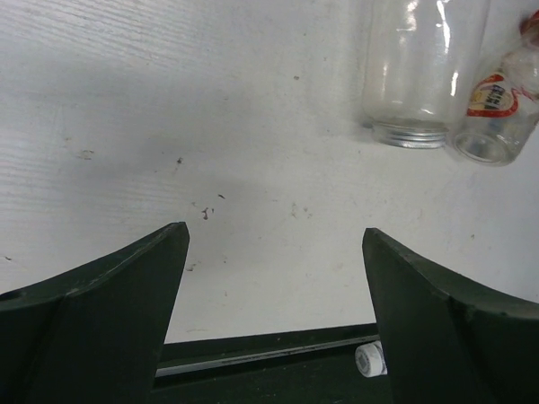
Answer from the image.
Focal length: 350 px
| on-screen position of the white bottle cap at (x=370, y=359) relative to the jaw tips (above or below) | below |
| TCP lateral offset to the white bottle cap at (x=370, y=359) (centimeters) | 8.9 to the right |
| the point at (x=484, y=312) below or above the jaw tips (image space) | below |
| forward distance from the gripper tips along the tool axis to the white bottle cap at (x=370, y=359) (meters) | 0.012 |
